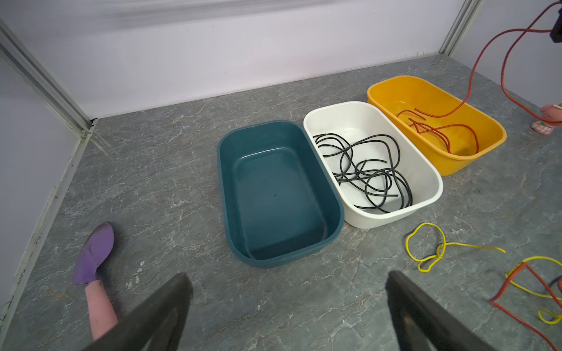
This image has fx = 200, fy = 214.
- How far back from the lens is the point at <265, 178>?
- 387 mm from the camera.
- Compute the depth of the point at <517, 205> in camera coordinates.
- Its depth is about 346 mm.
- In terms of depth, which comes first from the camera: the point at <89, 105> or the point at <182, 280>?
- I'd say the point at <182, 280>.
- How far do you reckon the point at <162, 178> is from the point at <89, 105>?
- Around 345 mm, point to point.
